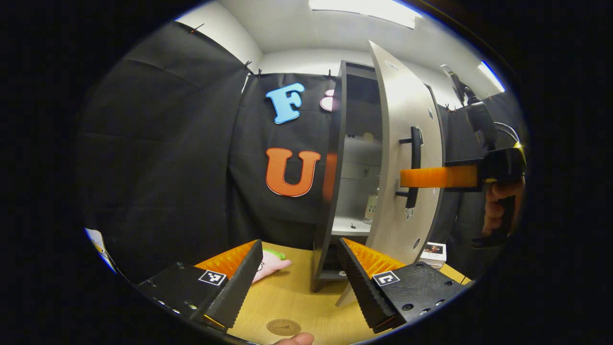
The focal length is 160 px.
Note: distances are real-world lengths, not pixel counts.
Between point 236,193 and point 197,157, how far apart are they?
1.179 ft

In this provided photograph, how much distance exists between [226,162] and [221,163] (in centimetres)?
3.6

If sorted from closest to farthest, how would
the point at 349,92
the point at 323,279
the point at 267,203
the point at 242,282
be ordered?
1. the point at 242,282
2. the point at 323,279
3. the point at 349,92
4. the point at 267,203

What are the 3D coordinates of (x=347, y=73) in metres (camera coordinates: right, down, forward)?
(0.154, -0.415, 0.422)

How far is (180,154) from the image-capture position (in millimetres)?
568

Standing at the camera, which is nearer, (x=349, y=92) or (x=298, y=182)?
(x=349, y=92)

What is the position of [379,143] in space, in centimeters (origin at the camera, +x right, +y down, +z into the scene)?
(35.8, -17.2, 66.1)

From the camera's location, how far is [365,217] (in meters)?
0.463

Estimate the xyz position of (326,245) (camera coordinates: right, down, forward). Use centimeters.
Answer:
(5.7, 21.5, 36.9)

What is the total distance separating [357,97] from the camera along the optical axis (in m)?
0.605

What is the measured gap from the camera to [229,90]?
2.561ft

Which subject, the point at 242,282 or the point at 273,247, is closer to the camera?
the point at 242,282

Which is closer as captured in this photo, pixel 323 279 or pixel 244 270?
pixel 244 270

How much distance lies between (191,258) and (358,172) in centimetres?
106.3

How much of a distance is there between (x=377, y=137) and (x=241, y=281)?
0.762 metres

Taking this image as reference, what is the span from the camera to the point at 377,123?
2.168 ft

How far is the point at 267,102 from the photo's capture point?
0.958 meters

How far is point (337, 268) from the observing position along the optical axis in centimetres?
42.1

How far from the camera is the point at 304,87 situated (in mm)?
974

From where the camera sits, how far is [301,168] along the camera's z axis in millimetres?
889

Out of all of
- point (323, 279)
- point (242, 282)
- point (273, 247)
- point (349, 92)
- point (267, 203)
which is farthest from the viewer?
point (267, 203)

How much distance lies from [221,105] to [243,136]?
0.287 meters

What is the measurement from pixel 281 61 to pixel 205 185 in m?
1.363
